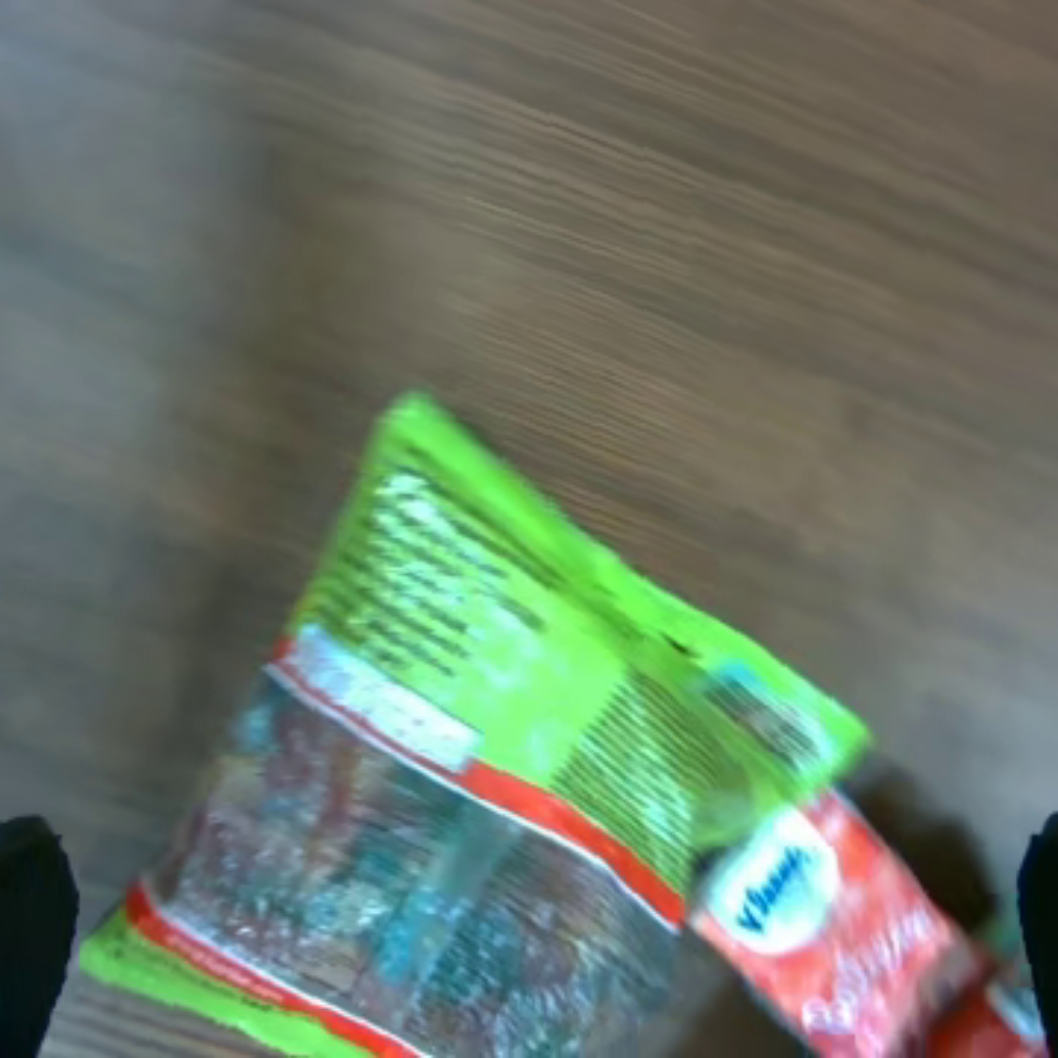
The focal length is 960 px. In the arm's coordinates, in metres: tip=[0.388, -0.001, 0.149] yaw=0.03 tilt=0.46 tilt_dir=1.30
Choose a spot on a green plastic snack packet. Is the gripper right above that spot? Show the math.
Green plastic snack packet: pixel (521, 733)
Going straight down, the gripper lands at: (467, 669)
Error right in the picture ≈ 0.013 m
Error up in the picture ≈ -0.014 m
Picture right, in the arm's axes = (cos(yaw), sin(yaw)) = (cos(0.03), sin(0.03)) = (1.000, 0.030)
Picture up, in the arm's axes = (-sin(yaw), cos(yaw)) = (-0.030, 1.000)
Move = error right × picture right + error up × picture up = 0.013 × (1.000, 0.030) + (-0.014) × (-0.030, 1.000) = (0.013, -0.014) m
Goal = tip + move = (0.388, -0.001) + (0.013, -0.014) = (0.401, -0.015) m
Distance to move = √(0.013² + (-0.014)²) = 0.019 m
Lined up (within 0.02 m)? 0.019 < 0.02, so yes
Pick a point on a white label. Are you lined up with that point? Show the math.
White label: pixel (780, 880)
Going straight down, the gripper lands at: (467, 669)
Error right in the picture ≈ 0.080 m
Error up in the picture ≈ -0.056 m
Picture right, in the arm's axes = (cos(yaw), sin(yaw)) = (cos(0.03), sin(0.03)) = (1.000, 0.030)
Picture up, in the arm's axes = (-sin(yaw), cos(yaw)) = (-0.030, 1.000)
Move = error right × picture right + error up × picture up = 0.080 × (1.000, 0.030) + (-0.056) × (-0.030, 1.000) = (0.082, -0.054) m
Goal = tip + move = (0.388, -0.001) + (0.082, -0.054) = (0.470, -0.055) m
Distance to move = √(0.082² + (-0.054)²) = 0.098 m
Lined up (within 0.02 m)? 0.098 ≥ 0.02, so no
